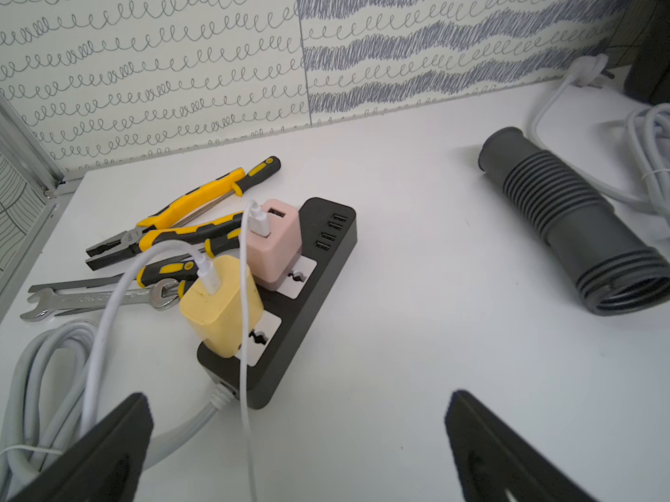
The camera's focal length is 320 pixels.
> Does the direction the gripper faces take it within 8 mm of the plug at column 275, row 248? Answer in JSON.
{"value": false}
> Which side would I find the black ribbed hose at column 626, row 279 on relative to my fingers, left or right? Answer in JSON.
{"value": "right"}
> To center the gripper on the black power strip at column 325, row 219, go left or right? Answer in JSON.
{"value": "right"}
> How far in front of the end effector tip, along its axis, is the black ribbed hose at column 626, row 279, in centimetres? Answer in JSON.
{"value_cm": 9.2}
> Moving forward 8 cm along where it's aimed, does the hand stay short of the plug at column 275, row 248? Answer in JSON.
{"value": true}
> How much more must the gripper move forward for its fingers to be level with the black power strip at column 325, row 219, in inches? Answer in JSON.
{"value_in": 7.0}
